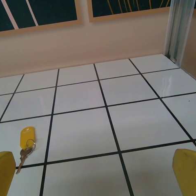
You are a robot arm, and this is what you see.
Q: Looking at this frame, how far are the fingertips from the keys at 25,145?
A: Looks like 7.2 inches.
